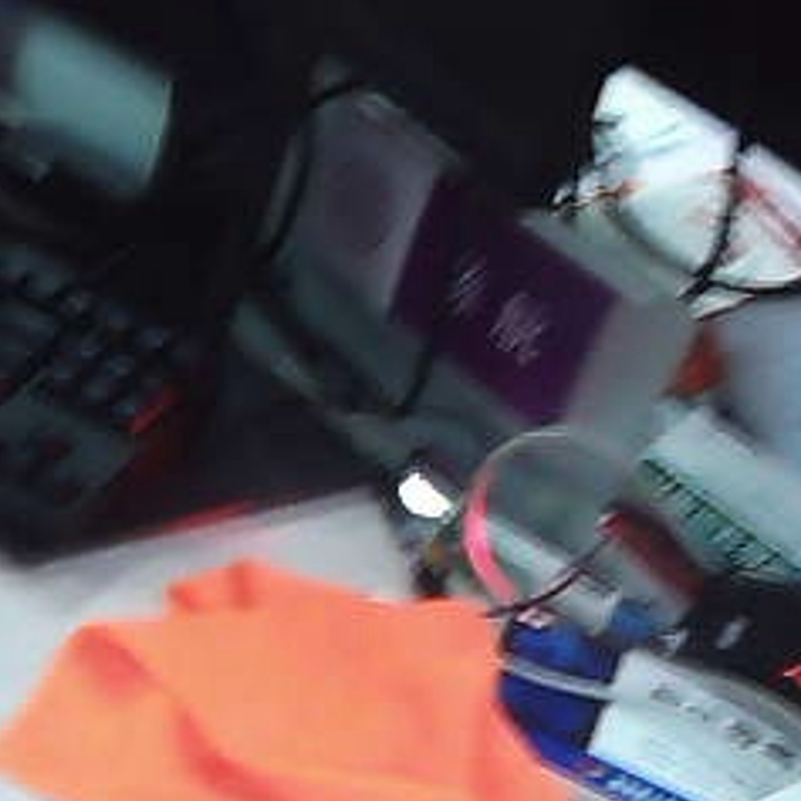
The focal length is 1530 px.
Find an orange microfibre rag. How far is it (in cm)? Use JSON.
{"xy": [292, 708], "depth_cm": 60.9}
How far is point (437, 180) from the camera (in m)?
0.706
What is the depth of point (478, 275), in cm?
70.8
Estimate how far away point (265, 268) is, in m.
0.761
